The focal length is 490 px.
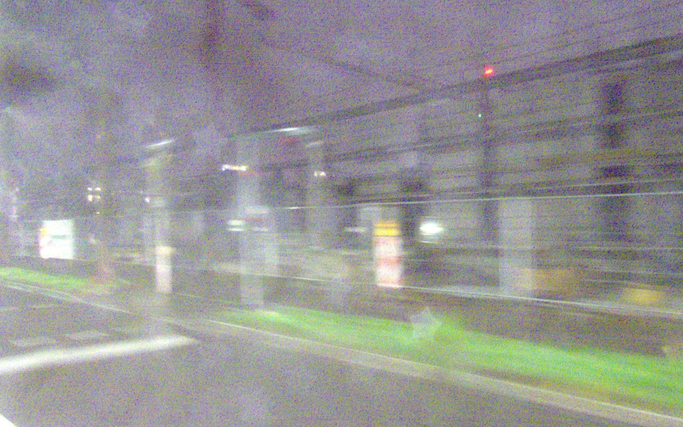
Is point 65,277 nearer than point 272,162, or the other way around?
point 65,277

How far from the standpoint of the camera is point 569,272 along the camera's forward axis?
12.6m

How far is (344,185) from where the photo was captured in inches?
999

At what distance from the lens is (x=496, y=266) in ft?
62.2

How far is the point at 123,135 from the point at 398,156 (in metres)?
25.1

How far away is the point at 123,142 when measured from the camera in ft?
125

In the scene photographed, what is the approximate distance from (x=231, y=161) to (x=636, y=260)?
20.1 meters

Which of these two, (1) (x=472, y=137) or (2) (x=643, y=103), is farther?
(1) (x=472, y=137)

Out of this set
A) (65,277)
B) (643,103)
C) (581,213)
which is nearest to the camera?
(65,277)

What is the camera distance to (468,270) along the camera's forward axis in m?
19.3

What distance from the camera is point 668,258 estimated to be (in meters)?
15.9

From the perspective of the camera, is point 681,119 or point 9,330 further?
point 681,119

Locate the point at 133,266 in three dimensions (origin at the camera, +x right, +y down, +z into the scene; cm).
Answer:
(-763, 192, 1838)

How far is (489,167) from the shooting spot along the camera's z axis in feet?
63.5

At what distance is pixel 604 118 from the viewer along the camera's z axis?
16.0 metres

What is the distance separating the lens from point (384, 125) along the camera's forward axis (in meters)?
22.8

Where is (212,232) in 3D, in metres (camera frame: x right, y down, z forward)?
(-8.59, 1.24, 33.06)

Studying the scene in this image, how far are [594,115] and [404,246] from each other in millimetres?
7701

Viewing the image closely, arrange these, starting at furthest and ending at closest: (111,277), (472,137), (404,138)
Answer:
(404,138), (472,137), (111,277)

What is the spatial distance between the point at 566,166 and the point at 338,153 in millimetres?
10119

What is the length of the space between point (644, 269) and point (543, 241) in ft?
10.5

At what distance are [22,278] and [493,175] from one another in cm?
1699

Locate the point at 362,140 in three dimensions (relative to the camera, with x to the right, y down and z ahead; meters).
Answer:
(1.04, -3.38, 23.68)
